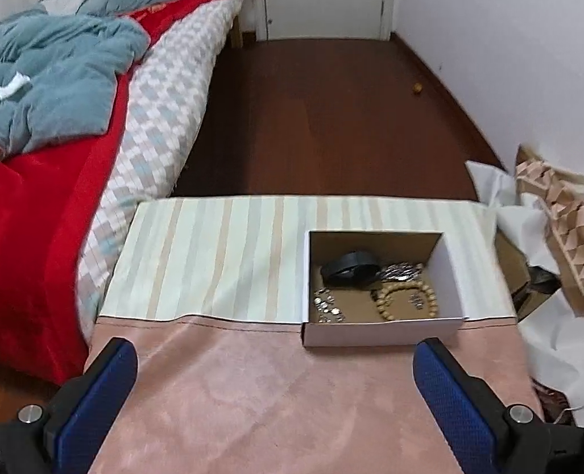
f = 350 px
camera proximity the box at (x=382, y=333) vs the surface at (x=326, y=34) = box at (x=382, y=333)
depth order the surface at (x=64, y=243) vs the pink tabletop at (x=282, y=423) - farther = surface at (x=64, y=243)
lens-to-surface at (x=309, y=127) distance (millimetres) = 1444
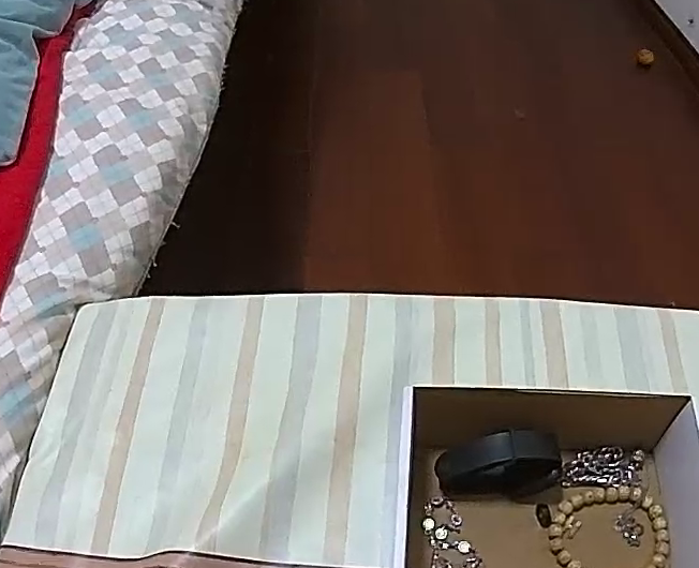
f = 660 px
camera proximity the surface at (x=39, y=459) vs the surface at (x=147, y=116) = surface at (x=39, y=459)
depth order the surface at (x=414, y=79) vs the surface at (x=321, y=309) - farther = surface at (x=414, y=79)
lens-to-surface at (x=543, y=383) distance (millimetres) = 450
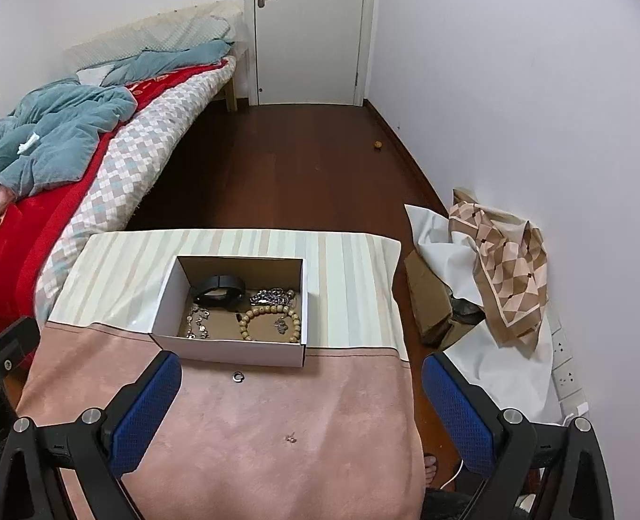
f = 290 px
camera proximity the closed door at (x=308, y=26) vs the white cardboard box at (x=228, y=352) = white cardboard box
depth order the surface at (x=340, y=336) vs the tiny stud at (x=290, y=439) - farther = surface at (x=340, y=336)
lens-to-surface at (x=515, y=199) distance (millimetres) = 739
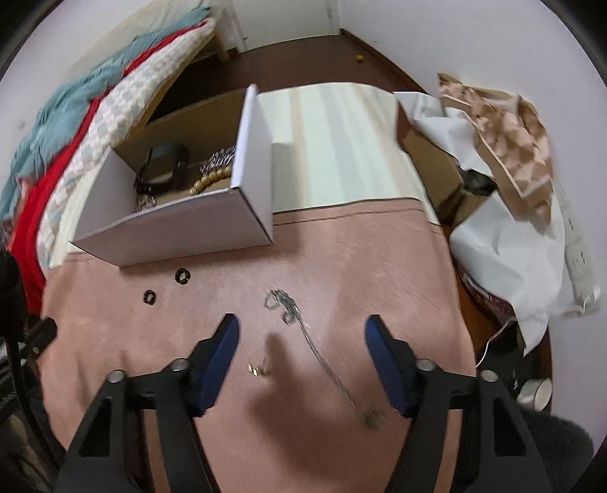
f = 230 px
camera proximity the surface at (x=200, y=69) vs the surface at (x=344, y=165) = surface at (x=344, y=165)
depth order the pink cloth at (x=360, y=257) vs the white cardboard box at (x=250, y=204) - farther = pink cloth
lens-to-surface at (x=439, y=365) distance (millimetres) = 127
